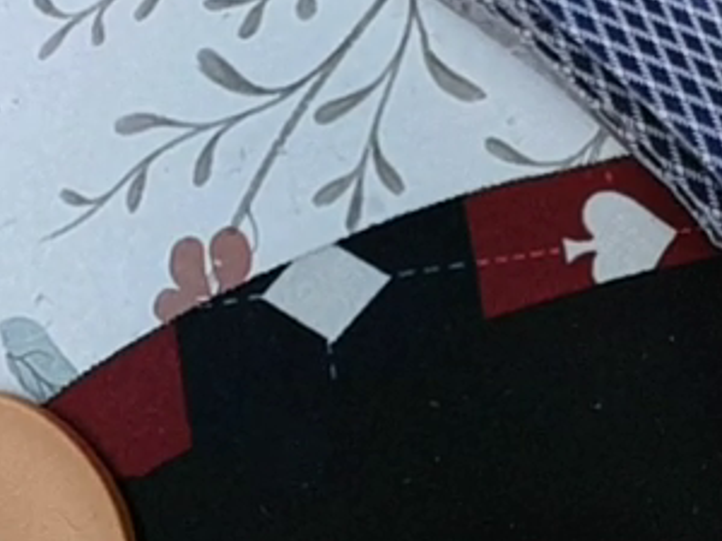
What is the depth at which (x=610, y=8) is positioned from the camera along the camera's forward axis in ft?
0.27

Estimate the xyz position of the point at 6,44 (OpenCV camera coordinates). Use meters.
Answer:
(-0.058, -0.036, 0.121)

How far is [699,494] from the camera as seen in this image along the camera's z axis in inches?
4.14

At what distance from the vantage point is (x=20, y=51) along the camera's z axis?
121 mm

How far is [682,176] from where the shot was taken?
82mm

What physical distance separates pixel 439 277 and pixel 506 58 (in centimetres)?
3.4

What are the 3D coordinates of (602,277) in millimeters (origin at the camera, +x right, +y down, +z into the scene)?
(33, 1, 110)

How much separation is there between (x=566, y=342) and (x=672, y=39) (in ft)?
0.15

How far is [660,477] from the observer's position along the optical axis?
0.347 feet

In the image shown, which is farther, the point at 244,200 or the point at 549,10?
the point at 244,200

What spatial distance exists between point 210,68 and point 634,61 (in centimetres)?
6.5

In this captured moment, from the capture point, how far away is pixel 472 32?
11.7cm

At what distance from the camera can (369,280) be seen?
11.1cm

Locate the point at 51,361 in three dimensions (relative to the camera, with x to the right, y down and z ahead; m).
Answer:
(-0.046, 0.013, 0.115)

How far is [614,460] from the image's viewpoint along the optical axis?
0.350 feet

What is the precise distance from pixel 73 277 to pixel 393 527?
2.28 inches

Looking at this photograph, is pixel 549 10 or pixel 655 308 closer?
pixel 549 10

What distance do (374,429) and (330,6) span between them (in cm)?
6.2

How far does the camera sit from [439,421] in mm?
109

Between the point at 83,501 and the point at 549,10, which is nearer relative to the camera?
the point at 549,10

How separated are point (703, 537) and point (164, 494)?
0.248ft
